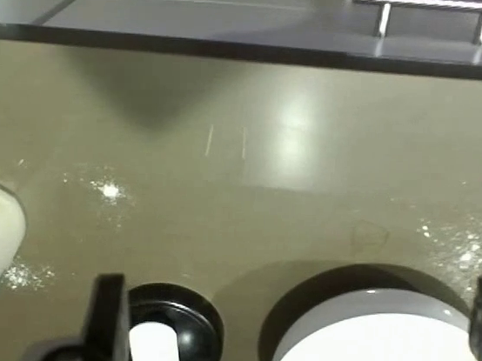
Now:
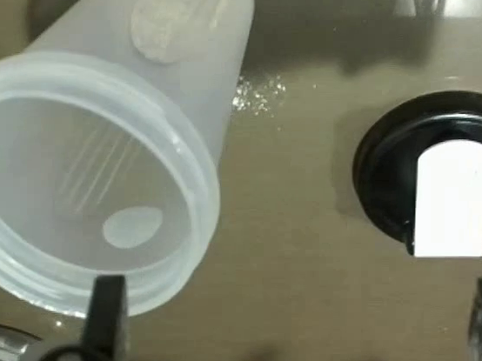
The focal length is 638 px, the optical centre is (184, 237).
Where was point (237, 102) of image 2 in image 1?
[21, 280]
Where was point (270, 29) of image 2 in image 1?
[39, 237]
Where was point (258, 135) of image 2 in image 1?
[38, 303]
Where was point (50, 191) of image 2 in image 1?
out of view
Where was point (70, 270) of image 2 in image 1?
out of view
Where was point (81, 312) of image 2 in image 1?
out of view
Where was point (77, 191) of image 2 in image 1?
out of view
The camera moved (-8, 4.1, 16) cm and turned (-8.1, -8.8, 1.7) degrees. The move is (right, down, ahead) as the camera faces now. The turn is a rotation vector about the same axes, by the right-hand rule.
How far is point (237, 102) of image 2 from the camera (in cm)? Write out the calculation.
In image 1: (21, 280)
Lens distortion: small
With the camera's turn undone = (21, 280) rotated by (8.1, 8.8, -1.7) degrees = (122, 193)
Shift in x = 122 - 237 = -115 px
Pixels from centre = 122 - 184 = -62 px
Depth = (focal length · move right - pixels from centre · move ahead) / shift = (638 · (-8) - (-62) · 16) / (-115) = (-5104 - (-992)) / (-115) = -4112 / (-115) = 35.8 cm
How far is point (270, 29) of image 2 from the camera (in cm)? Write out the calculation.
In image 1: (39, 237)
Lens distortion: small
With the camera's turn undone = (39, 237) rotated by (8.1, 8.8, -1.7) degrees = (137, 150)
Shift in x = 137 - 270 = -133 px
Pixels from centre = 137 - 184 = -47 px
Depth = (focal length · move right - pixels from centre · move ahead) / shift = (638 · (-8) - (-47) · 16) / (-133) = (-5104 - (-752)) / (-133) = -4352 / (-133) = 32.7 cm
